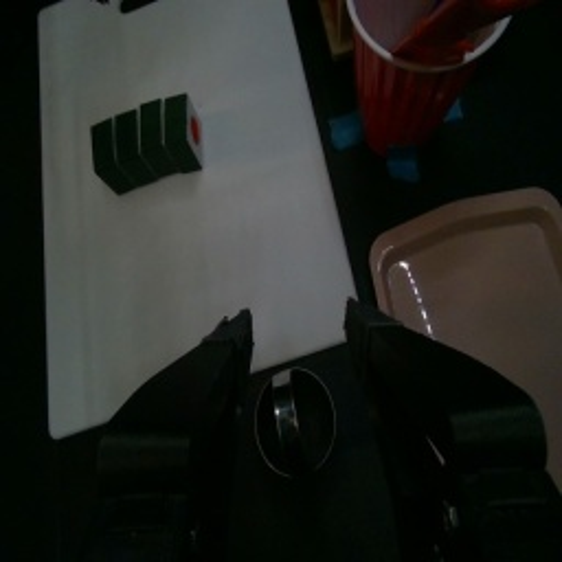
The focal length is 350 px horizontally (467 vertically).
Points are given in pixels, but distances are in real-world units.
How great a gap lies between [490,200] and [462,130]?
0.186 ft

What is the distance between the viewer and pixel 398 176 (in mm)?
288

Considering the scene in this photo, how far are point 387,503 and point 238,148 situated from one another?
0.252m

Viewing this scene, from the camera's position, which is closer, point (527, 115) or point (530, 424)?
point (530, 424)

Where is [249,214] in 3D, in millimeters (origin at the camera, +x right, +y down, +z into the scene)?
(-30, -43, 304)

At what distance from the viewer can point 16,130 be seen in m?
0.372

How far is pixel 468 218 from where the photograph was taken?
0.268 meters

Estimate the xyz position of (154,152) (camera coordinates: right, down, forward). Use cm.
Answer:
(-10.8, -8.0, 28.9)

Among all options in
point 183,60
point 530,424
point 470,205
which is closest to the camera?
point 530,424

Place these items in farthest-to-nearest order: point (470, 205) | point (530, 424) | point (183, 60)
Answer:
point (183, 60)
point (470, 205)
point (530, 424)

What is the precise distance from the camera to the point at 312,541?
0.244 meters

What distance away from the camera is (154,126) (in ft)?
0.938

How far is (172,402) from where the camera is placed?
3.18 inches

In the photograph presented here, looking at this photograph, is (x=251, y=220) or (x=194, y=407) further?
(x=251, y=220)

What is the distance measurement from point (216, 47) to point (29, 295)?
257 mm

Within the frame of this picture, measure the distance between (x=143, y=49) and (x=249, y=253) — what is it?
217 mm

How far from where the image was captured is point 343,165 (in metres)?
0.302

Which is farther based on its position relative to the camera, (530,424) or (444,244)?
(444,244)

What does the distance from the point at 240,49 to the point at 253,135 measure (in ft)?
0.261

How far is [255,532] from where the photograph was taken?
0.250 m

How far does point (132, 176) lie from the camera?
1.005ft

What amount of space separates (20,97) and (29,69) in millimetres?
29

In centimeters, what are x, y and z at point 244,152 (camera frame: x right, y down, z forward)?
(-3.5, -8.8, 31.8)
